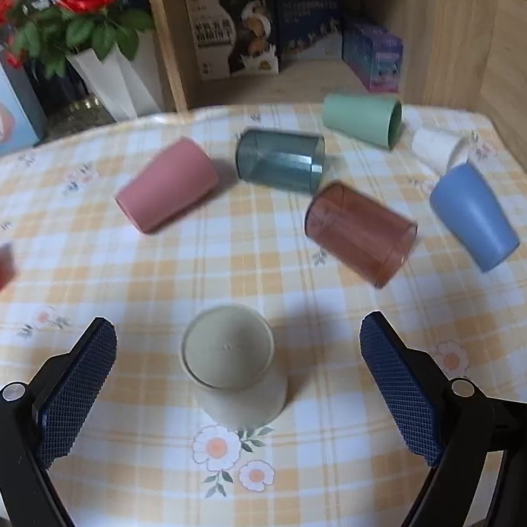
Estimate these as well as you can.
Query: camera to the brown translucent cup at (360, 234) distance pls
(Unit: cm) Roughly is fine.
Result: Roughly 28cm.
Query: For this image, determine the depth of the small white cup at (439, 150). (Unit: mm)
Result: I'd estimate 362mm.
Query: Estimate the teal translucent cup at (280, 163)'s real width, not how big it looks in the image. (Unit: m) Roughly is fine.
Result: Just about 0.07m.
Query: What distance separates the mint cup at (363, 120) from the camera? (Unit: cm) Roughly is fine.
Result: Somewhere near 41cm.
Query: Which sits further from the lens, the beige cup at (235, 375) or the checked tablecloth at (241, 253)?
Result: The checked tablecloth, it's more distant.
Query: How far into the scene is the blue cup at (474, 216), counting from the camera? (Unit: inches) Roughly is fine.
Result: About 11in.
